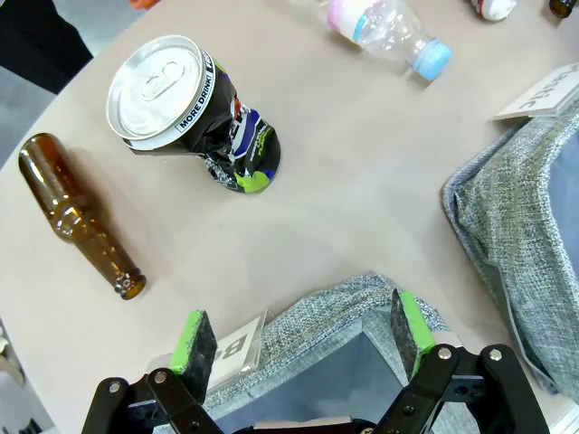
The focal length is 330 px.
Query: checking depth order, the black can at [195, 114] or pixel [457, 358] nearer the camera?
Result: pixel [457, 358]
